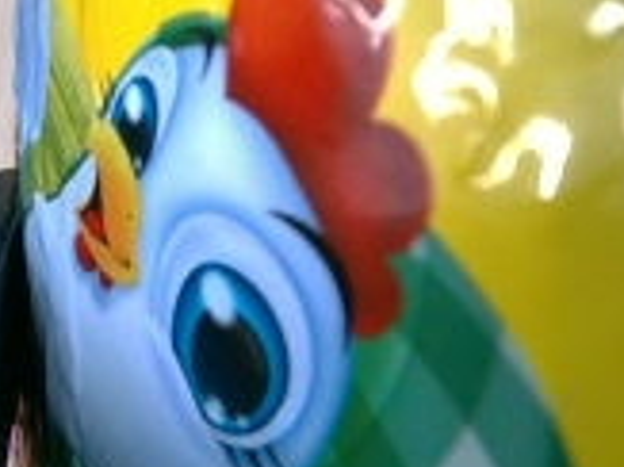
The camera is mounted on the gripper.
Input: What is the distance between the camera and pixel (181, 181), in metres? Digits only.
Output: 0.06
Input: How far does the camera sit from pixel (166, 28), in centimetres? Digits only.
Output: 6
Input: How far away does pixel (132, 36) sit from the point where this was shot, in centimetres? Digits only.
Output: 6
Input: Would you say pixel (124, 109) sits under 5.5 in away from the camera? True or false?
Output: True
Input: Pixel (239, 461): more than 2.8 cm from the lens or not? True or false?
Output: True
